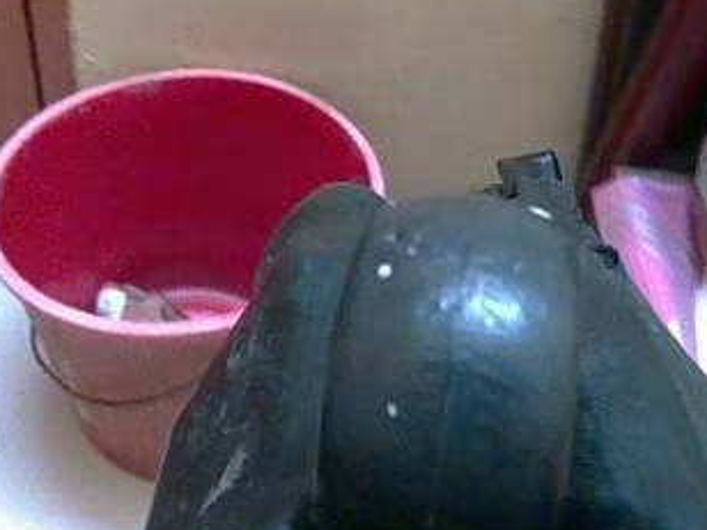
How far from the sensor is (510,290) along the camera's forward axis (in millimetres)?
62

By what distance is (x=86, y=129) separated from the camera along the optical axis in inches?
31.50

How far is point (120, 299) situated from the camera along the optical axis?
954 mm

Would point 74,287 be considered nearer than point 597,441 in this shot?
No

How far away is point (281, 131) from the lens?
0.824 metres

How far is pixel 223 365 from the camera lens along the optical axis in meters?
0.073

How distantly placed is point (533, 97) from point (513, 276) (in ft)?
2.656

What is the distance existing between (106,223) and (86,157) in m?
0.087

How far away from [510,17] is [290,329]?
0.754m

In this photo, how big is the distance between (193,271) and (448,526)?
92.5cm

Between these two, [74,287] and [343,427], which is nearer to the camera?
[343,427]

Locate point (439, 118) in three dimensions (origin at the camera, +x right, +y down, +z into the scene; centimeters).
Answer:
(8.1, -13.9, 86.6)

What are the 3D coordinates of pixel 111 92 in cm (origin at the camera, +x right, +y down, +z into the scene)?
(-20.8, -14.9, 79.3)

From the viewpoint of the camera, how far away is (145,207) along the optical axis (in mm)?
898

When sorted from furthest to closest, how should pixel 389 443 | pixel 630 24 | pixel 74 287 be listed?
pixel 74 287, pixel 630 24, pixel 389 443

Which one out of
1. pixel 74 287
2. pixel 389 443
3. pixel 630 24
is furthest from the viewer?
pixel 74 287

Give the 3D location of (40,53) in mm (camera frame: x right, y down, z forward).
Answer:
(-280, -189, 820)

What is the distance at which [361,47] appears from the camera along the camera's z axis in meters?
0.803

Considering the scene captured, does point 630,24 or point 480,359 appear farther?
point 630,24

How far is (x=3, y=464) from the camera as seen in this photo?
2.880 ft

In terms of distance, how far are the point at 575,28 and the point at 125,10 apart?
0.386 meters

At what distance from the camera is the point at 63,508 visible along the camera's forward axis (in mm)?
860
